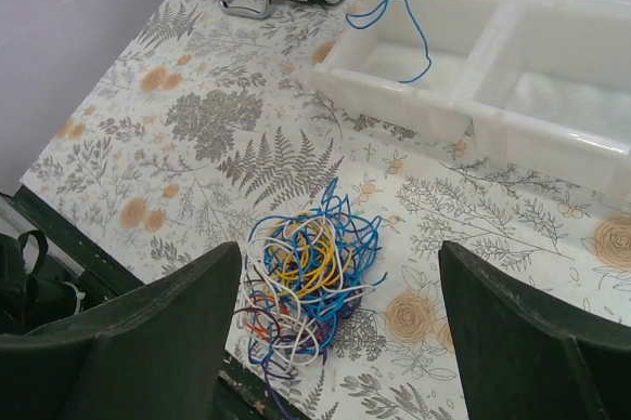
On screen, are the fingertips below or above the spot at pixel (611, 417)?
above

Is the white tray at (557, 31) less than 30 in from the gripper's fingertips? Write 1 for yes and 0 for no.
1

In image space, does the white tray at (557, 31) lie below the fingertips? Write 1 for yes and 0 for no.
0

